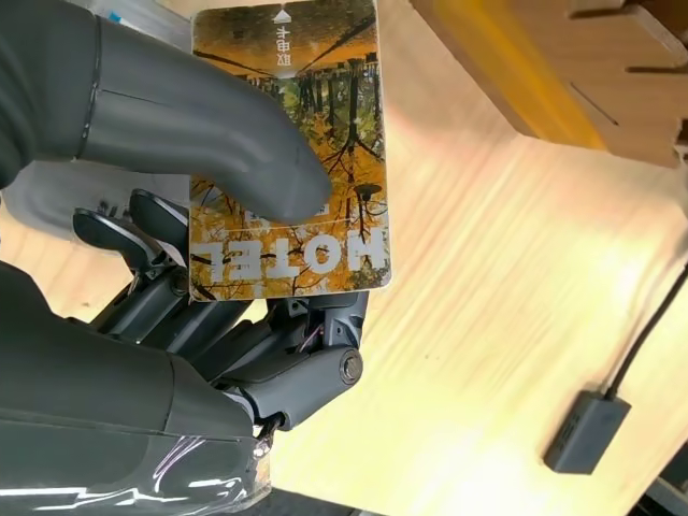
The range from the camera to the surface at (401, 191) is 254 mm.
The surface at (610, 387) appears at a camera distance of 365 mm.
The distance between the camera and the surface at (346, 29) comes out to 123 mm.
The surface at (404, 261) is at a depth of 271 mm.
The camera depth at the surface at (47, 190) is 185 mm.
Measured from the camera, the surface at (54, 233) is 196 mm away.
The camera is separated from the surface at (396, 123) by 238 mm.
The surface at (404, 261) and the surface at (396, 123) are 79 mm apart.
